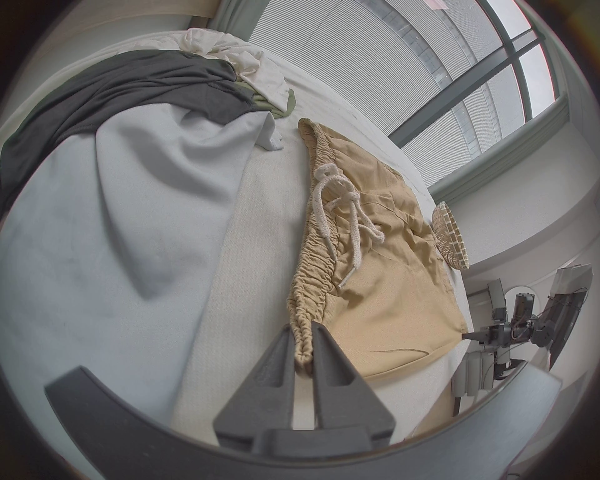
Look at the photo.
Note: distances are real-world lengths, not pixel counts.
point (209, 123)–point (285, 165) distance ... 9.7cm.
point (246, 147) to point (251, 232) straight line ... 9.0cm.
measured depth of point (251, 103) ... 15.7cm.
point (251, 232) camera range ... 12.9cm.
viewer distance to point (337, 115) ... 40.2cm.
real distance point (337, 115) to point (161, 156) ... 49.6cm.
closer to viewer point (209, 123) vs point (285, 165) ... Point (209, 123).
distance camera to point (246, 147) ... 14.4cm.
